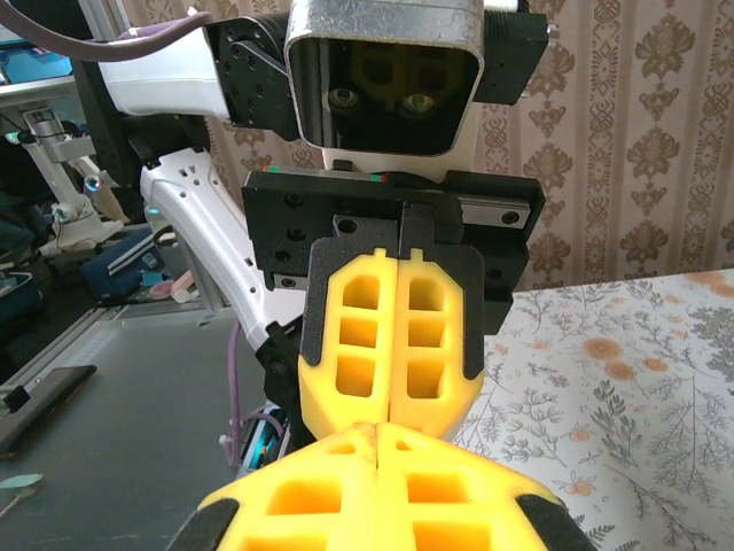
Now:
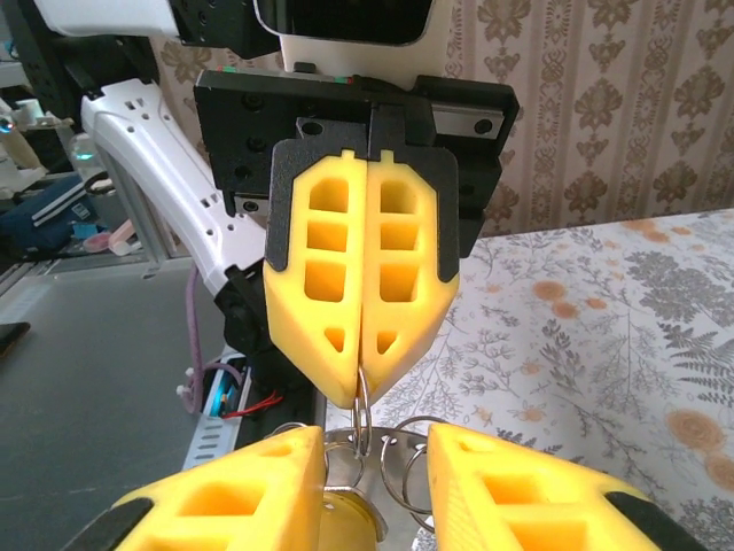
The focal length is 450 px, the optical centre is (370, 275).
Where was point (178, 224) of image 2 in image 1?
[224, 283]
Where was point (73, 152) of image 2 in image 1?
[146, 207]
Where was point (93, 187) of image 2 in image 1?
[160, 239]
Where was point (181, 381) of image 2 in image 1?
[224, 431]
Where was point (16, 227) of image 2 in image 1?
[94, 276]
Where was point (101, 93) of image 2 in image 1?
[158, 163]
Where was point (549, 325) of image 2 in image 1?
[602, 387]
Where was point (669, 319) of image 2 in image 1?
out of view
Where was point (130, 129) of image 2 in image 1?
[182, 194]
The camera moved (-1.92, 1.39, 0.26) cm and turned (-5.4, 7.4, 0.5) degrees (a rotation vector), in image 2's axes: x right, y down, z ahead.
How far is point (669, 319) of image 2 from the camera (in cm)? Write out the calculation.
In image 1: out of view, so can't triangulate
Estimated depth ~ 48.6 cm
